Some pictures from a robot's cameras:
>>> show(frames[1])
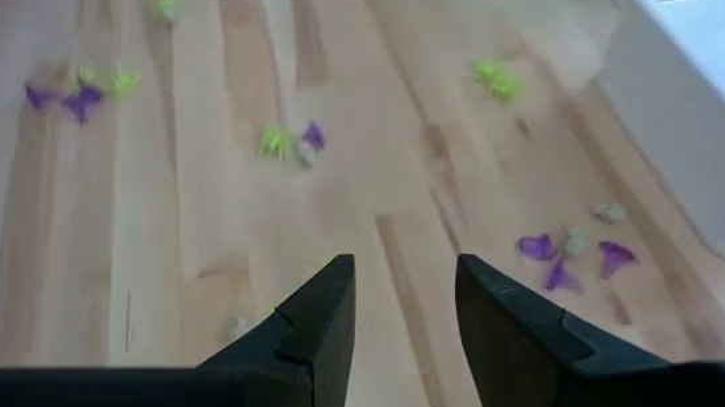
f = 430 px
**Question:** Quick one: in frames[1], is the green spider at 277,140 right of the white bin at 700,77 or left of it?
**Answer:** left

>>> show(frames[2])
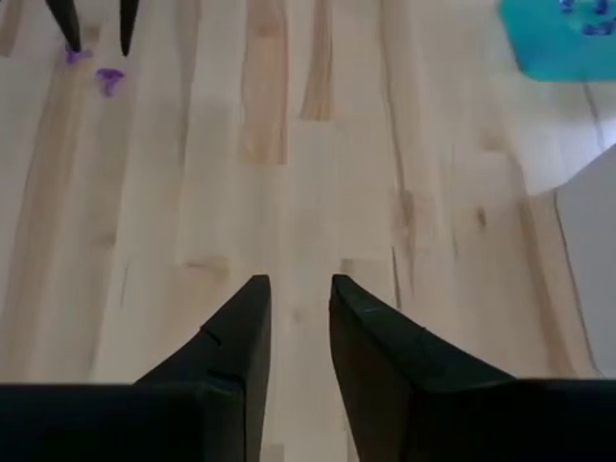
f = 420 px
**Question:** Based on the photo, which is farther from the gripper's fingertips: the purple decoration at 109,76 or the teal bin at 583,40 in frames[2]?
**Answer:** teal bin

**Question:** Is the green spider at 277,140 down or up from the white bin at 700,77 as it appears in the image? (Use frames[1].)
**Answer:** down

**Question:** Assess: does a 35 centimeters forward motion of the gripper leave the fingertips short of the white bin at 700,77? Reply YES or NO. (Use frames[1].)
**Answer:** NO

